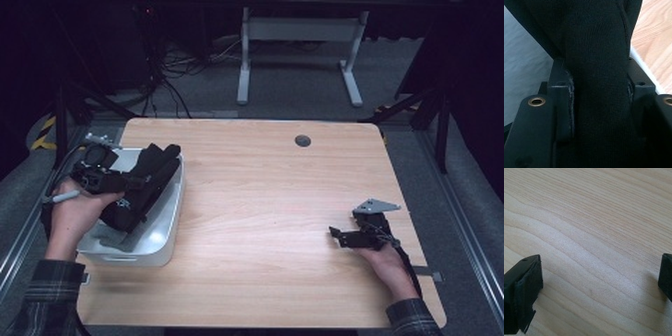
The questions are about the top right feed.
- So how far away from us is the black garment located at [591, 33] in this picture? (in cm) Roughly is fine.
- 9 centimeters
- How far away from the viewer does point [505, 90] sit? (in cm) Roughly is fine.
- 23 centimeters
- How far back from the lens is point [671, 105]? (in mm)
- 75 millimeters
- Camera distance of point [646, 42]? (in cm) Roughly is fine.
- 30 centimeters
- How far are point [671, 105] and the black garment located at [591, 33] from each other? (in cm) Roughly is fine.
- 4 centimeters
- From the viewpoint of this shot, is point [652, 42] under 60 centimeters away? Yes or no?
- yes
